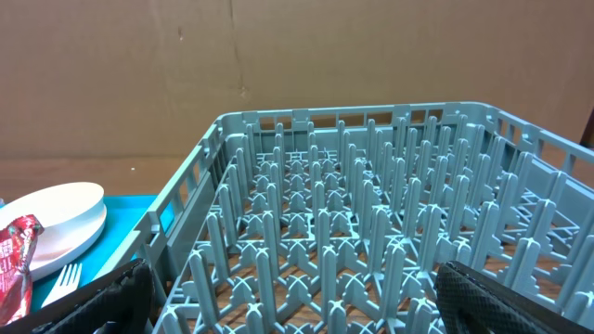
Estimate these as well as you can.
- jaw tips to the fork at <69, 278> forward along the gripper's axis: 17.4cm
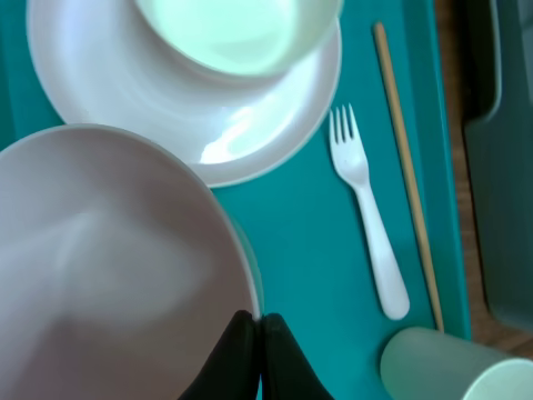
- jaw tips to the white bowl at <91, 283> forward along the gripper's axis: 6.2cm
